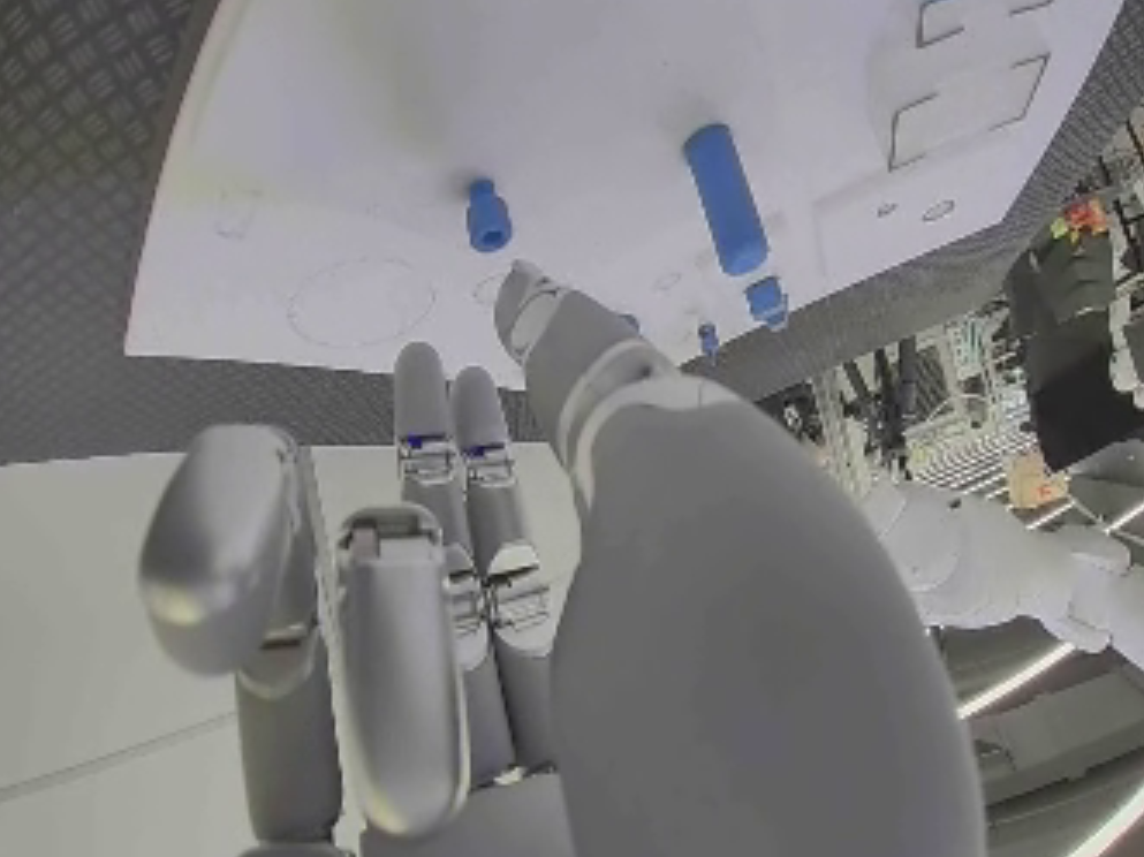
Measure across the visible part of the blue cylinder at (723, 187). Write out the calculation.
Real size ≈ 4.4 cm
Edges: (704, 128), (750, 272)
Size in the image = √((750 − 704)² + (272 − 128)²) = 151 px
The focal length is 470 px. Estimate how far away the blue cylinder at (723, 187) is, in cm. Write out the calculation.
Distance = focal length × real size / size in the image = 470 × 4.4 / 151 = 13.7 cm
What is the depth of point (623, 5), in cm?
9.2
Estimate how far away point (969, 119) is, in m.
0.131
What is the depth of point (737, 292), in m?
0.288
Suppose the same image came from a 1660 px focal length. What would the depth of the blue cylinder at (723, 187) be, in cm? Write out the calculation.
Distance = focal length × real size / size in the image = 1660 × 4.4 / 151 = 48.4 cm
